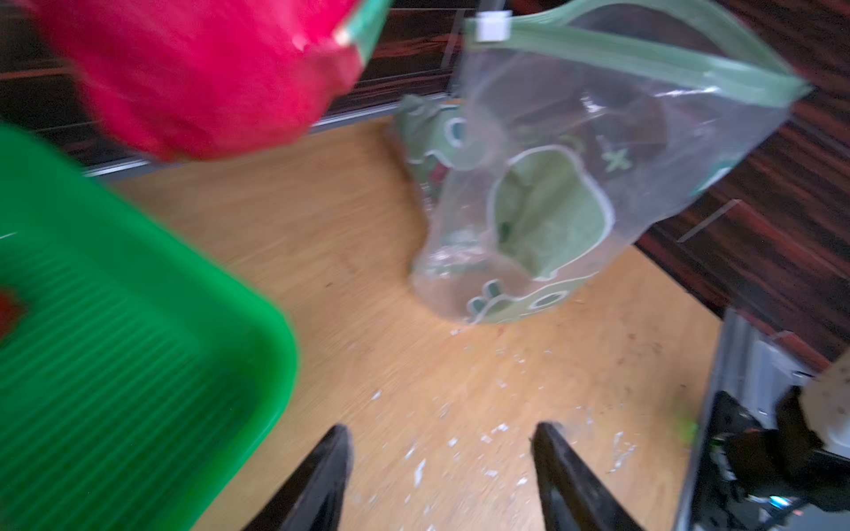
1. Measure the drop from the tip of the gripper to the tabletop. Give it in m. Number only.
0.228
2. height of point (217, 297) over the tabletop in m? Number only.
0.082
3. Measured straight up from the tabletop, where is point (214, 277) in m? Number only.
0.094
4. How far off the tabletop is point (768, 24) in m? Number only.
0.317
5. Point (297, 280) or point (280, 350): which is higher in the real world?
point (280, 350)
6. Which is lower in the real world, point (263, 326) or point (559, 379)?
point (559, 379)
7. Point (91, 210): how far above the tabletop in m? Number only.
0.088
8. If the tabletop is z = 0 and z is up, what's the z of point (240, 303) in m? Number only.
0.090
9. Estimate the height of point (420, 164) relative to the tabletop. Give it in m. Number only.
0.074
